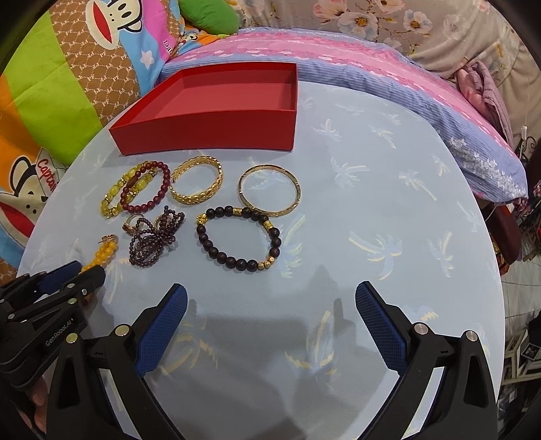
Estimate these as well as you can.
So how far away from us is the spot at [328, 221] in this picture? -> 17.1 cm
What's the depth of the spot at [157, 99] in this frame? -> 27.2 cm
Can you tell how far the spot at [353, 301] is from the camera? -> 13.5 cm
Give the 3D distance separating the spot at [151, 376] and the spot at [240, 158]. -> 21.6 cm
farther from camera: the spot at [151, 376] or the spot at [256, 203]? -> The spot at [256, 203]
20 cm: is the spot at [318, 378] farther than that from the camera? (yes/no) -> No
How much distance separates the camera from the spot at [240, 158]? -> 21.1 cm
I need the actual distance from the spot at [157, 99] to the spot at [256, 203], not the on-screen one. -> 28.5 cm
